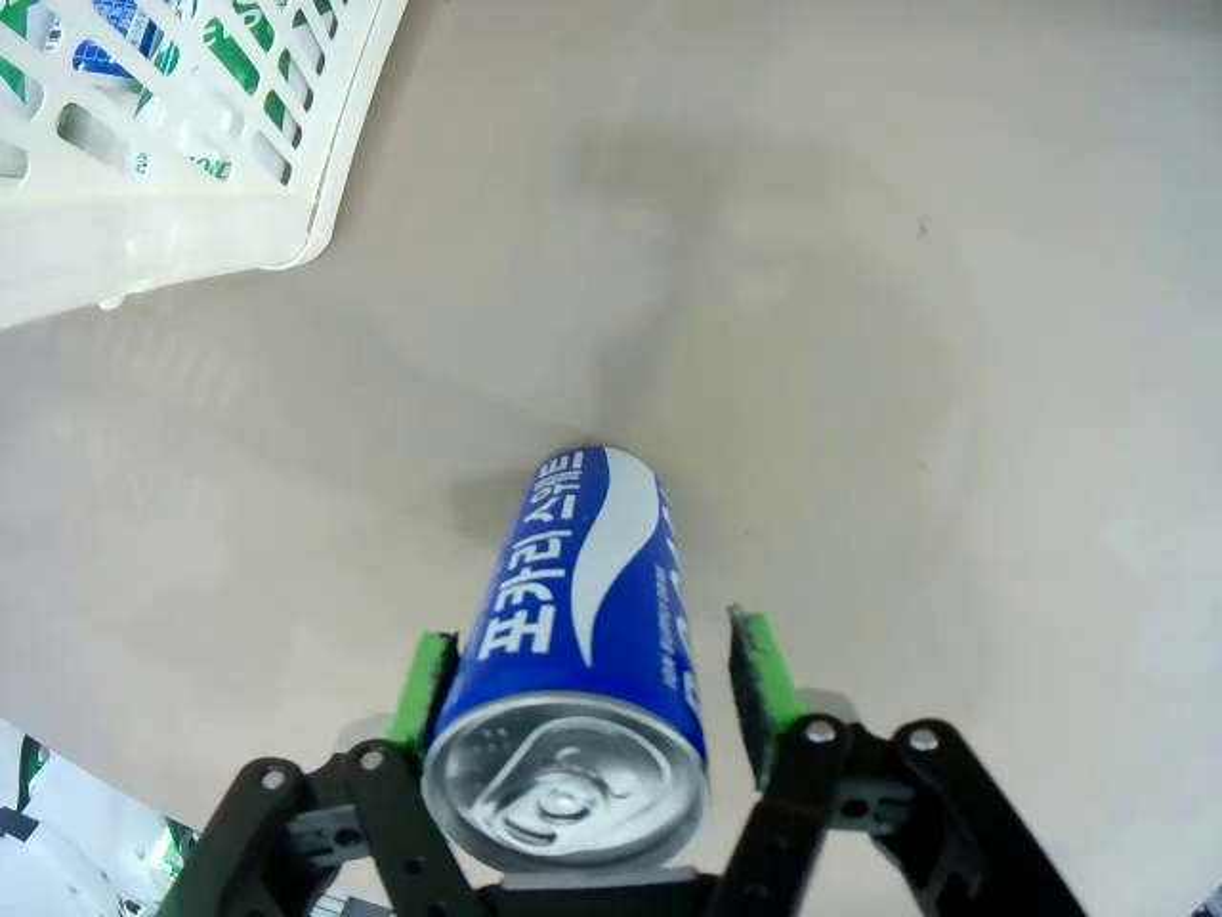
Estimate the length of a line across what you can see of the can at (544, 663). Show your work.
Physical size ≈ 4.4 cm
Opposite edges: (457, 671), (689, 650)
Apparent size = √((689 - 457)² + (671 - 650)²) = 233 px
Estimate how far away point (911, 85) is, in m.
0.18
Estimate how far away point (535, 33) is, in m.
0.18
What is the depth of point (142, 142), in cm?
10.4
